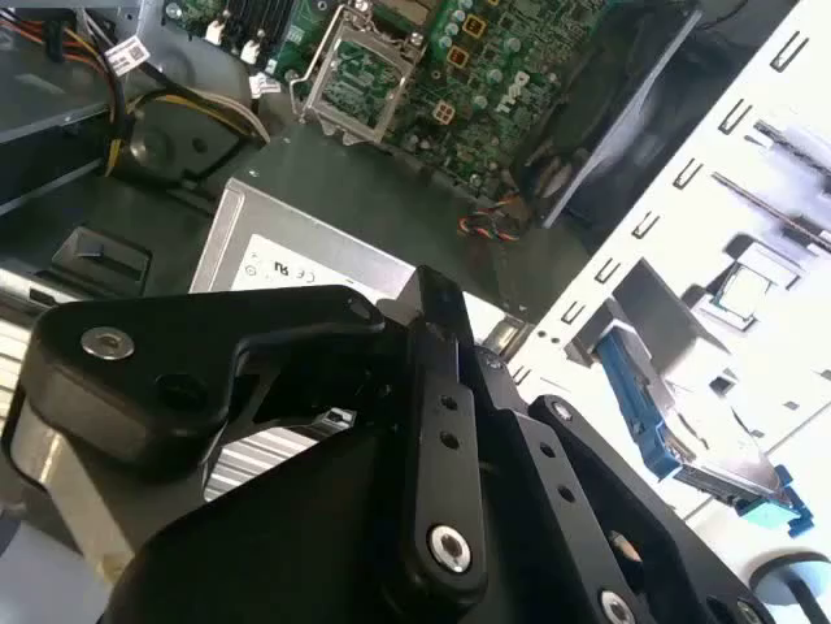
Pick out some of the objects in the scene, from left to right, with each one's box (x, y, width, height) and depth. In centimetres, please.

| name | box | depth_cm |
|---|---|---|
| green motherboard | [180, 0, 426, 200] | 31.0 |
| white plastic part | [204, 20, 21, 26] | 28.4 |
| white plastic part | [240, 40, 20, 25] | 28.9 |

